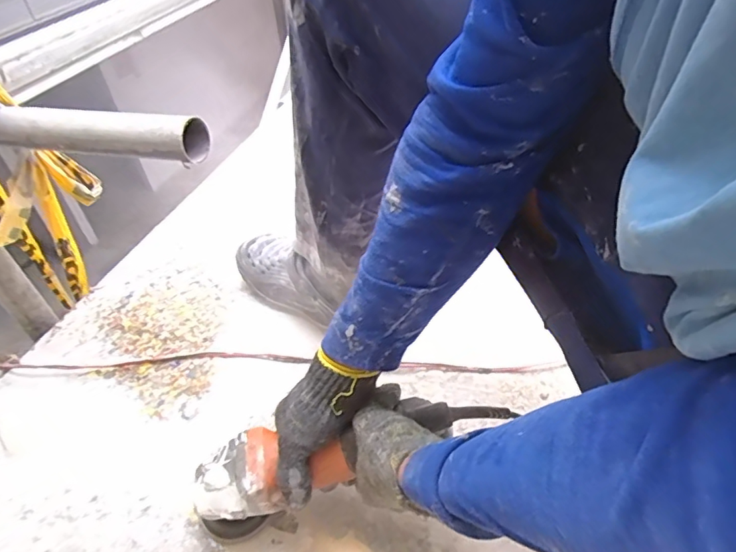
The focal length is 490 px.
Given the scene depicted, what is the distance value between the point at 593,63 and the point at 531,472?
235 millimetres

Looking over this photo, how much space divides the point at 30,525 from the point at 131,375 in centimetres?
20.2

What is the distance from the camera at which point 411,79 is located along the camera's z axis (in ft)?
1.34

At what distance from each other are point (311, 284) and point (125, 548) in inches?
14.47

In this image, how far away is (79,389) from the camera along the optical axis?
690 millimetres

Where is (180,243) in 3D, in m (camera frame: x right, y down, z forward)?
(-0.339, -0.058, 0.907)

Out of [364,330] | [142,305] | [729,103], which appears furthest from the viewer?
[142,305]

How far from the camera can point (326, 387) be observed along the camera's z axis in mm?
445

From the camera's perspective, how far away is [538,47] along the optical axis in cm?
27.5

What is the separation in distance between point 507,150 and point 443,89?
0.06 m

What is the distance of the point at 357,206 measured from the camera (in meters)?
0.56

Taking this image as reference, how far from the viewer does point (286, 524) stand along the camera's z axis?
534mm

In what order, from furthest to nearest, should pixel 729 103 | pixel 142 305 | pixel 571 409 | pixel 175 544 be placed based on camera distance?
1. pixel 142 305
2. pixel 175 544
3. pixel 571 409
4. pixel 729 103

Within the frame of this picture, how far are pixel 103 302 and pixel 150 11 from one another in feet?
1.55

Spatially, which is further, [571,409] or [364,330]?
[364,330]

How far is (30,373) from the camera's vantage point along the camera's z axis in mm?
712

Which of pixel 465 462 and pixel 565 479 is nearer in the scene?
pixel 565 479

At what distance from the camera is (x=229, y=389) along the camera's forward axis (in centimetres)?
67.1

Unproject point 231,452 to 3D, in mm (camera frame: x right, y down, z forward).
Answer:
(-140, 181, 511)

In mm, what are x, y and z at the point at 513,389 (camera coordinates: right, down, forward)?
(192, 149, 646)

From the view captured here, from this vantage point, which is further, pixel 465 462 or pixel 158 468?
pixel 158 468

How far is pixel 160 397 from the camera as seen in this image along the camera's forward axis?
0.67m

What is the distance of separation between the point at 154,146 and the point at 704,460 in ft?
1.77
